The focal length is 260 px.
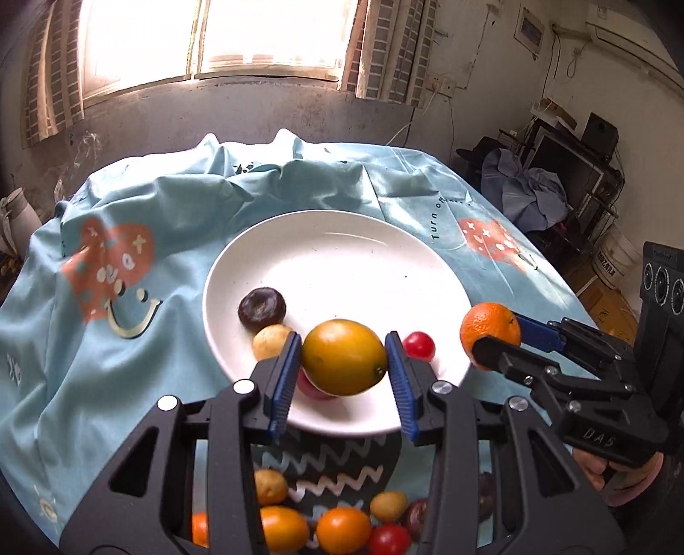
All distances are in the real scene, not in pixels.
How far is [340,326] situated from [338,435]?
84mm

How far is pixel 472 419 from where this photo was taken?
60 mm

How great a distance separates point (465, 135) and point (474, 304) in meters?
1.238

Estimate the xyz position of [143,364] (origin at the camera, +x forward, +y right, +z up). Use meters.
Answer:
(0.166, -0.169, -0.080)

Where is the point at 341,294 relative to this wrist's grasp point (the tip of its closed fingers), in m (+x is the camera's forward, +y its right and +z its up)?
(0.138, 0.000, 0.010)

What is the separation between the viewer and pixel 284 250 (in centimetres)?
28.9

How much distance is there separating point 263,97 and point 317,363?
999 millimetres

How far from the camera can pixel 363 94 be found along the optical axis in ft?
2.333

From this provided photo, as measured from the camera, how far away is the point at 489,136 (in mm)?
1149

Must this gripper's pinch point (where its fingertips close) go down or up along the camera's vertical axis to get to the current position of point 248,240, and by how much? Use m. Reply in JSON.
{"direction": "up", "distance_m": 0.066}

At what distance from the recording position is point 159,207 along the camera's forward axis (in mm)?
250

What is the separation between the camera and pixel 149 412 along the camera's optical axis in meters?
0.056

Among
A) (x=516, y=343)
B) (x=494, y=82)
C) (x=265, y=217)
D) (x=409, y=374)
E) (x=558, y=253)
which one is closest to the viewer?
(x=409, y=374)

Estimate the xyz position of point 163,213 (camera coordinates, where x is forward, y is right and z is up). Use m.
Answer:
(0.255, -0.212, 0.069)

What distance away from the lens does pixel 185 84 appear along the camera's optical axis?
625 mm

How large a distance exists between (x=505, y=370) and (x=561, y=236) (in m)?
0.975

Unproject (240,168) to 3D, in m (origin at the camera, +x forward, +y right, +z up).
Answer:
(0.409, -0.177, 0.178)

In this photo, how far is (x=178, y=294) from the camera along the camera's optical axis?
217 millimetres

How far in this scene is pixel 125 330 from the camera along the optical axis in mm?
186

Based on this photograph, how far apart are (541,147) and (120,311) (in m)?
1.768

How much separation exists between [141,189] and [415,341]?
1.148 ft

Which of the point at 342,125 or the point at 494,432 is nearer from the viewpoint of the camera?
the point at 494,432

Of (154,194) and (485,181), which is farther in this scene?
(485,181)

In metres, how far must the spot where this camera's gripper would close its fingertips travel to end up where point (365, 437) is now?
0.101

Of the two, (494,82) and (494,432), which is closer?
(494,432)

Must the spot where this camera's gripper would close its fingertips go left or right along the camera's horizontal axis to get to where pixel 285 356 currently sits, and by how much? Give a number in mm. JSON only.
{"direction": "left", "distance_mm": 22}

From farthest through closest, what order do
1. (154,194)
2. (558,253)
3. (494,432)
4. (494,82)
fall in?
(494,82)
(558,253)
(154,194)
(494,432)
